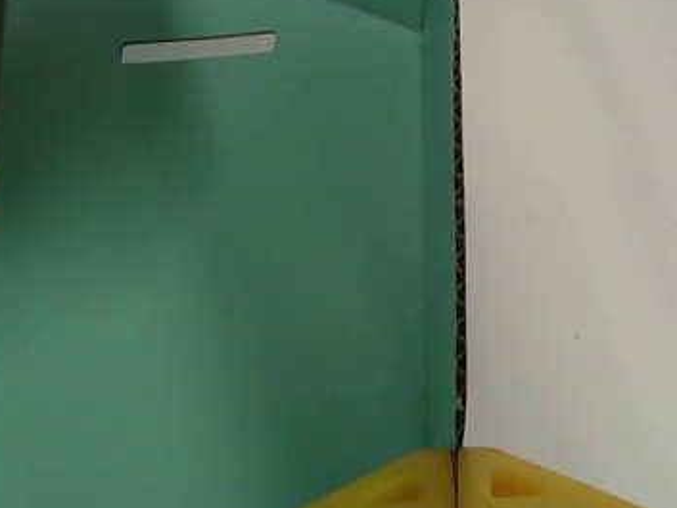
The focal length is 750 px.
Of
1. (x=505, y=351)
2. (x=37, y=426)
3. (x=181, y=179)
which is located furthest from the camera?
(x=505, y=351)

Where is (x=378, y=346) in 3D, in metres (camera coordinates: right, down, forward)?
(0.010, 0.021, 0.179)

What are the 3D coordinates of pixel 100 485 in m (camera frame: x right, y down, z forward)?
(-0.047, 0.046, 0.161)

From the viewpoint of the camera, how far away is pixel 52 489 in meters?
0.159

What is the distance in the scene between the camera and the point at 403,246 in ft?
0.618

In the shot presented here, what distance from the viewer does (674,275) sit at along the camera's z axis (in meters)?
0.326

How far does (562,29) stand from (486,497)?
0.283 metres

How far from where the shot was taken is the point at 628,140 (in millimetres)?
327

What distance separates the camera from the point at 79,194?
0.596 feet

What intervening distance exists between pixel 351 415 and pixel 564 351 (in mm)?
133

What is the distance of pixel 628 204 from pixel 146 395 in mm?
230

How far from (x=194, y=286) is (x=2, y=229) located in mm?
43

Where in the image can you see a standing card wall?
[451,163]

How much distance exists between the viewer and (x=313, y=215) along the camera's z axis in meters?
0.190

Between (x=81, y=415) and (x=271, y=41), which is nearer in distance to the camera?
(x=81, y=415)

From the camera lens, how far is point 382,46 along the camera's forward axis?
21.2 centimetres

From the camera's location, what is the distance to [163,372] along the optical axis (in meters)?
0.172

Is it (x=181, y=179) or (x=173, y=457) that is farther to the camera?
(x=181, y=179)
